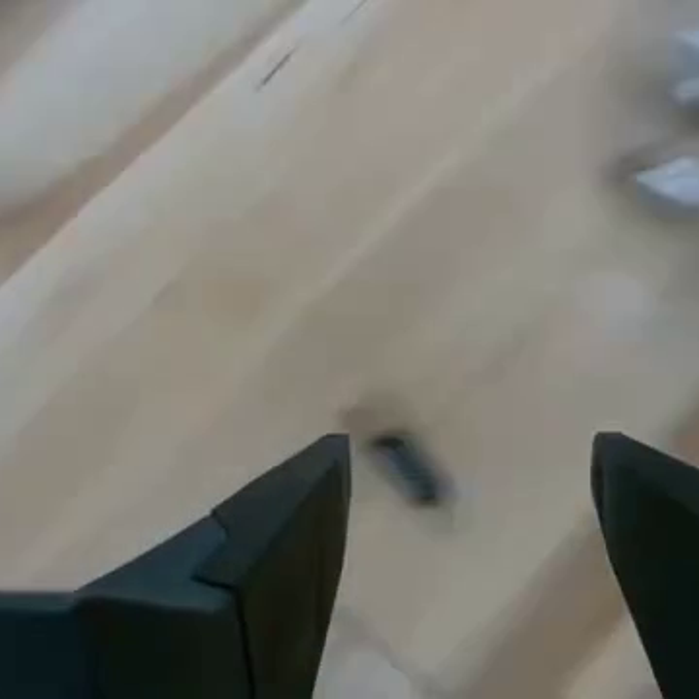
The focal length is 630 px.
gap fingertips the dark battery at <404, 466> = 0.14 metres.
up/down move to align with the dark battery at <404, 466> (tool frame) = Down: 0.07 metres.
